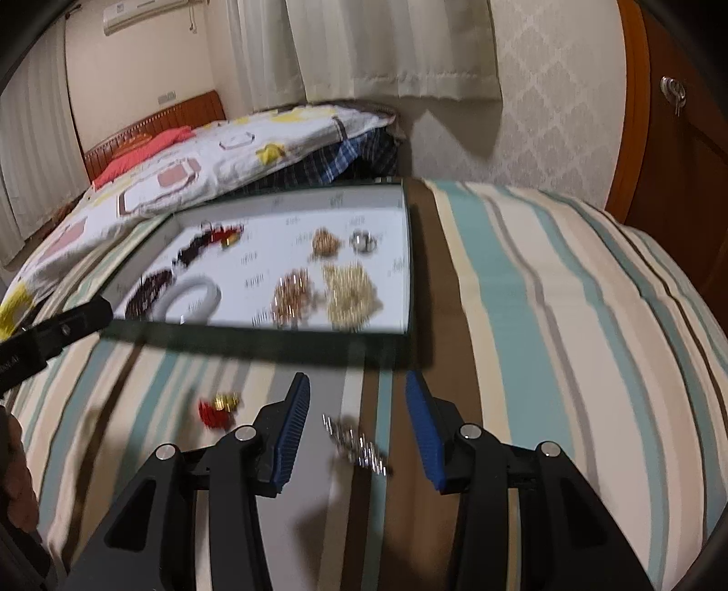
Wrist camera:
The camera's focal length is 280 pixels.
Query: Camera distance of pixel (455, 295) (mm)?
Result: I'd estimate 194 millimetres.
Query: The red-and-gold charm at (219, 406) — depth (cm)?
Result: Approximately 14.4 centimetres.
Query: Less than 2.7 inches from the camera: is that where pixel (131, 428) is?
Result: no
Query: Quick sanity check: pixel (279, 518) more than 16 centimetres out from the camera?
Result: no
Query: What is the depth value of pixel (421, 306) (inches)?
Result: Looks like 7.6 inches.
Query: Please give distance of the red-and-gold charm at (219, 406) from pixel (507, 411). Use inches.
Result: Around 6.5 inches.
